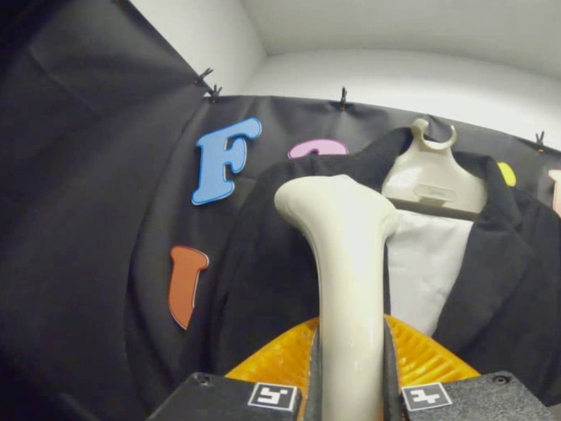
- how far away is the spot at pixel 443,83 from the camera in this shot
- 1.209 m
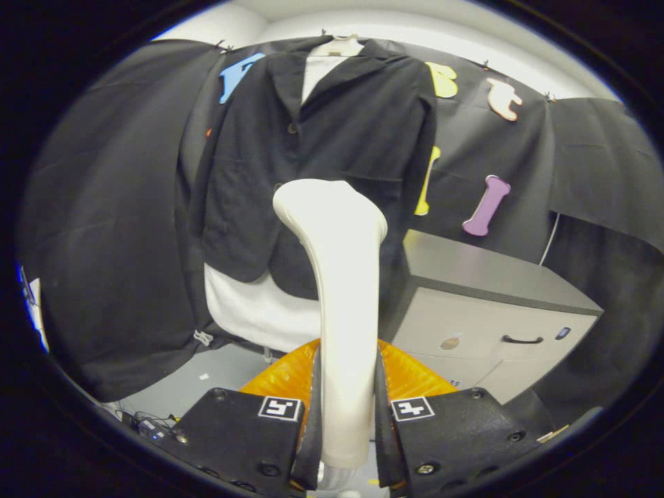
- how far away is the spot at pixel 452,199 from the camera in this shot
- 0.755 m
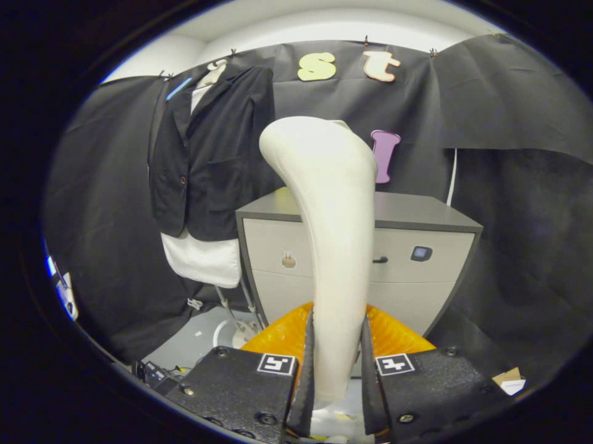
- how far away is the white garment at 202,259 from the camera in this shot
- 0.553 m
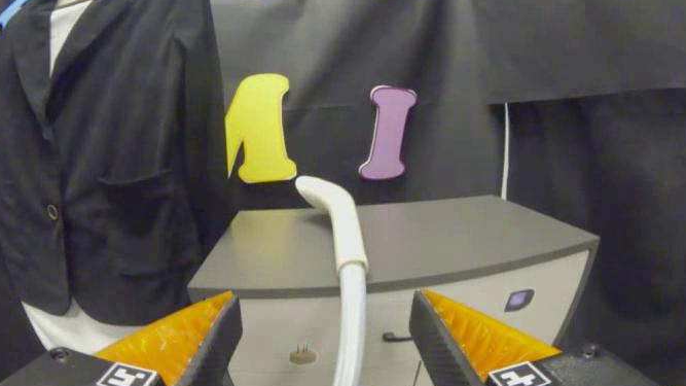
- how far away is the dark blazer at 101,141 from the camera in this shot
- 0.327 m
